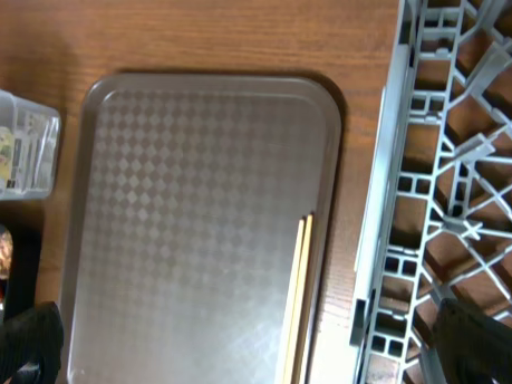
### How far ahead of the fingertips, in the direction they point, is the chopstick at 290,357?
Looks like 17.3 centimeters.

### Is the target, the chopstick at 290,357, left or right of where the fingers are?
From what I can see, right.

